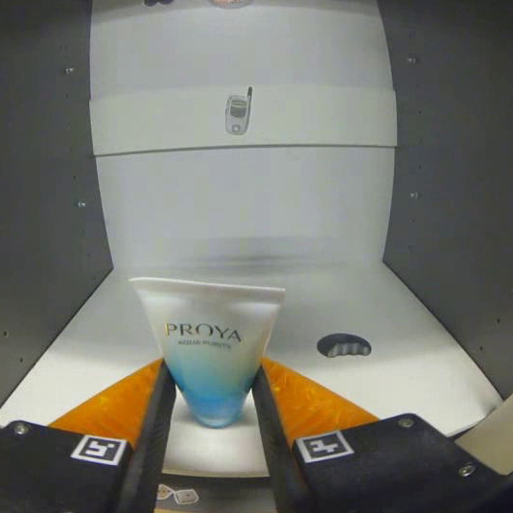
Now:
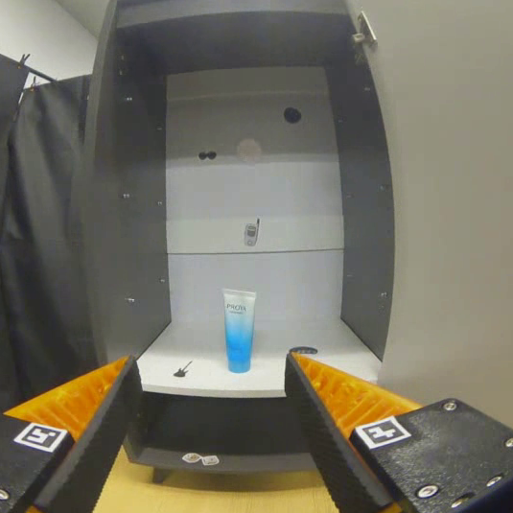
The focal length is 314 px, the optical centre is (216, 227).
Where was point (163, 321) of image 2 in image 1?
[93, 273]
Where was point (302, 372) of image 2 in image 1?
on the gripper
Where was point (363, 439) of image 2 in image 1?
on the gripper
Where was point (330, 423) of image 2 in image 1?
on the gripper
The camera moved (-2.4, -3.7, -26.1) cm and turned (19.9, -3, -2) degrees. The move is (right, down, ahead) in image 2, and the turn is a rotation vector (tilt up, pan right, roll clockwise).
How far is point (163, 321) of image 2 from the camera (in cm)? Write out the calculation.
Match in image 1: (93, 273)
Lens distortion: too large to triangulate
Estimated depth ≈ 58.8 cm
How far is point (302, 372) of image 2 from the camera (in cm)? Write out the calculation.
Match in image 1: it moves with the camera, so can't triangulate
Estimated depth ≈ 11.8 cm
